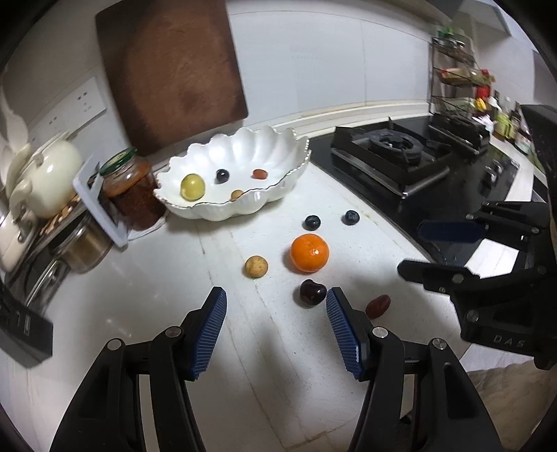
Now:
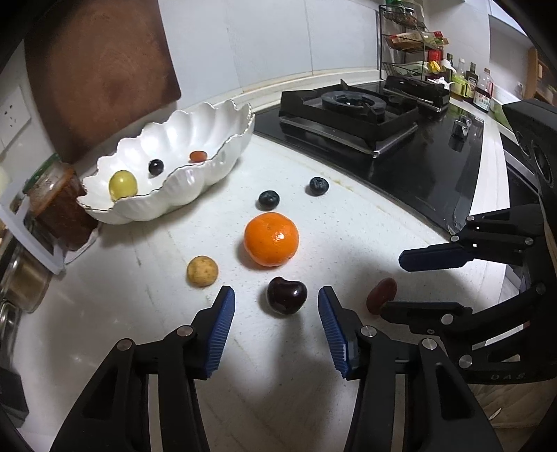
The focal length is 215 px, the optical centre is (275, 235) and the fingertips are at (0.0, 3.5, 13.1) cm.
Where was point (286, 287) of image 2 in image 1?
[313, 287]
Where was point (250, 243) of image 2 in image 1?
[294, 253]
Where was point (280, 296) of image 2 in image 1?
[308, 293]
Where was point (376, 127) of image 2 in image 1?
[406, 174]
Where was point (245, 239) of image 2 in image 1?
[291, 249]
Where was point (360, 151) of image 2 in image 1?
[392, 191]
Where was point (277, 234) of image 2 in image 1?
[314, 250]
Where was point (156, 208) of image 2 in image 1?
[226, 214]
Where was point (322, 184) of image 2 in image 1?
[354, 217]
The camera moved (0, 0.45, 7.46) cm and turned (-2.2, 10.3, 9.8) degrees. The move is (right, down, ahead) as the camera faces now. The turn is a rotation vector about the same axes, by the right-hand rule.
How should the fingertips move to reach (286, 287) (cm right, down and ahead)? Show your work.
Match in image 1: (313, 287)
Lens distortion: too large to triangulate
Estimated depth ~ 14.6 cm
Right of the camera = (x - centre x) * depth / focal length = (286 - 275) * 14.6 / 215 = 0.7 cm
Down from the camera = (y - centre y) * depth / focal length = (287 - 235) * 14.6 / 215 = 3.5 cm
Offset = (right, down, depth) - fingertips = (0.7, 3.5, 14.6) - (0.0, 3.5, 13.1) = (0.7, 0.0, 1.5) cm
Would closing now pinch that exact spot? maybe
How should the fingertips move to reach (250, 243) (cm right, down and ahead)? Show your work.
Match in image 1: (294, 253)
Lens distortion: small
Without the rotation = (294, 253) rotated by (2.2, -10.3, -9.8) degrees = (258, 245)
Shift in x = 258 - 250 = 8 px, too small to triangulate
Estimated depth ~ 16.5 cm
Right of the camera = (x - centre x) * depth / focal length = (250 - 275) * 16.5 / 215 = -1.9 cm
Down from the camera = (y - centre y) * depth / focal length = (243 - 235) * 16.5 / 215 = 0.6 cm
Offset = (right, down, depth) - fingertips = (-1.9, 0.6, 16.5) - (0.0, 3.5, 13.1) = (-1.9, -2.9, 3.4) cm
Would closing now pinch that exact spot? no
